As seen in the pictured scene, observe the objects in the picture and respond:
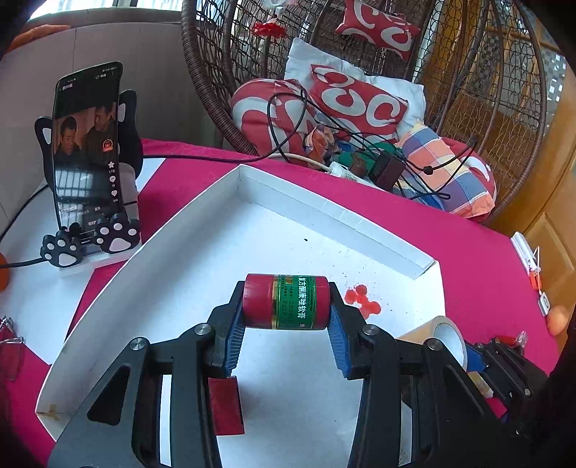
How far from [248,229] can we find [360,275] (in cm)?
12.5

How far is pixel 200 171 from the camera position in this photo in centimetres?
26.9

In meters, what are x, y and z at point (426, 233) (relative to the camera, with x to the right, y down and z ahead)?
(0.230, -0.004, 0.310)

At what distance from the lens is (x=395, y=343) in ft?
0.224

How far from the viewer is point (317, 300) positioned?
0.312 ft

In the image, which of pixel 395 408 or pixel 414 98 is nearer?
pixel 395 408

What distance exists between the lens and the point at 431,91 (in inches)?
24.25

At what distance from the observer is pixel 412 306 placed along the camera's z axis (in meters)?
0.207

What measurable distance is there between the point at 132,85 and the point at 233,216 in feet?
1.376

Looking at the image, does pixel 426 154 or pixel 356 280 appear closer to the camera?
pixel 356 280

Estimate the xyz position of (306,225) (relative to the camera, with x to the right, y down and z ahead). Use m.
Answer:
(0.024, -0.011, 0.243)

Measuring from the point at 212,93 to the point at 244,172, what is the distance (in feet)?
0.564

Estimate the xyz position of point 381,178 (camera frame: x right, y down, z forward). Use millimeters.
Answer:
(175, -103, 367)

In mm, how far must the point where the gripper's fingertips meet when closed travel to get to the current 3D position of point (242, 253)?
83

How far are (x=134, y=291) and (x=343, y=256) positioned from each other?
20.0 cm

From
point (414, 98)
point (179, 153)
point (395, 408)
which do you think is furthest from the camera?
point (414, 98)

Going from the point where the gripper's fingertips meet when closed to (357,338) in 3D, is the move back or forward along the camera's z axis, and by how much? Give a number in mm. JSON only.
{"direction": "back", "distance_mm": 56}

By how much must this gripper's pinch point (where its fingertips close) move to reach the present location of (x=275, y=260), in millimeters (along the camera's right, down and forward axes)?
(-8, -12, 76)

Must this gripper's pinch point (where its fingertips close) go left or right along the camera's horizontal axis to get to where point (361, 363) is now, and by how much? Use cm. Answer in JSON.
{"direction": "right", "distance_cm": 2.6}

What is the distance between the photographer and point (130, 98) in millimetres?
136

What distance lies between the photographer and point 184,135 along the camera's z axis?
0.662m

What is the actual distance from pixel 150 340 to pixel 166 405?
0.166 ft

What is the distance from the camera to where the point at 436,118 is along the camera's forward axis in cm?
63.6

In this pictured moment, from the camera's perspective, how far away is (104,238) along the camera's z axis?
0.446 ft

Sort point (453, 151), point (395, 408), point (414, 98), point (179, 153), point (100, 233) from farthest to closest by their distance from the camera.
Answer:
point (414, 98)
point (453, 151)
point (179, 153)
point (100, 233)
point (395, 408)

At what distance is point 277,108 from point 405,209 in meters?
0.272

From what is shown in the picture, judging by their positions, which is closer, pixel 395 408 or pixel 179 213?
pixel 395 408
